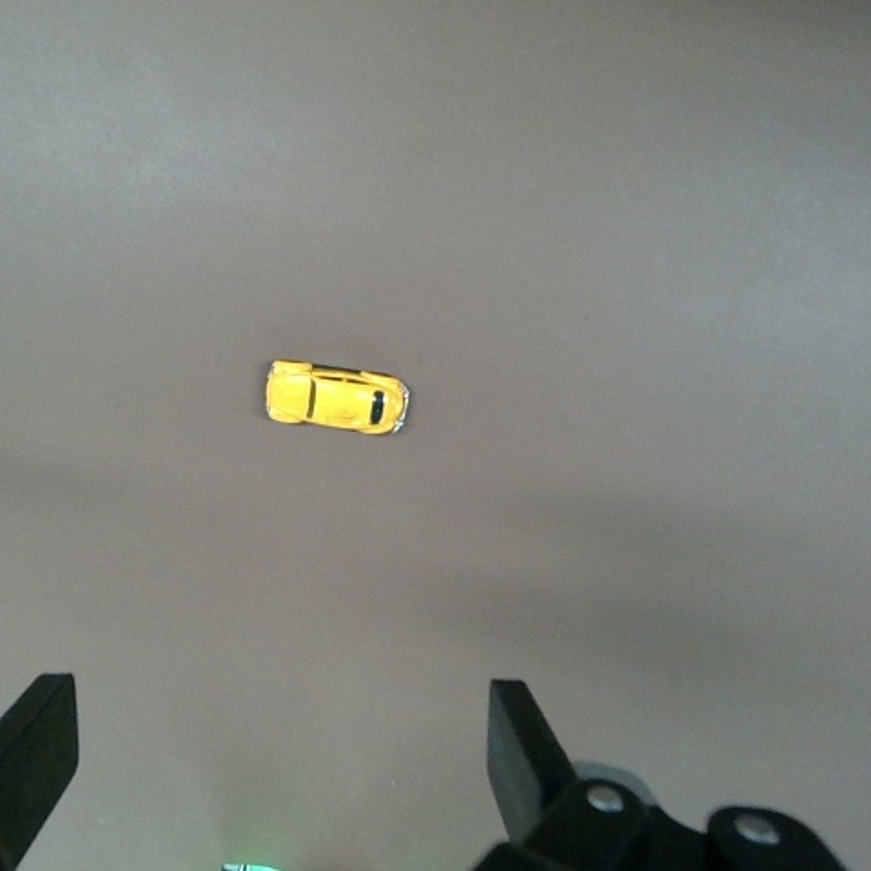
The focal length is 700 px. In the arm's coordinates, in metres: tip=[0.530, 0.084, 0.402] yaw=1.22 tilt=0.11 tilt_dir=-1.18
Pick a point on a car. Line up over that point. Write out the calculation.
Car: at (334, 398)
Going straight down, the gripper lands at: (354, 424)
Gap right in the picture ≈ -0.014 m
Gap up in the picture ≈ 0.020 m
Picture right, in the arm's axes = (cos(yaw), sin(yaw)) = (cos(1.22), sin(1.22)) = (0.344, 0.939)
Picture up, in the arm's axes = (-sin(yaw), cos(yaw)) = (-0.939, 0.344)
Move = gap right × picture right + gap up × picture up = -0.014 × (0.344, 0.939) + 0.020 × (-0.939, 0.344) = (-0.024, -0.006) m
Goal = tip + move = (0.530, 0.084) + (-0.024, -0.006) = (0.506, 0.078) m
Length of the move = √((-0.024)² + (-0.006)²) = 0.025 m
Lined up before the move (within 0.02 m)? 0.025 ≥ 0.02, so no
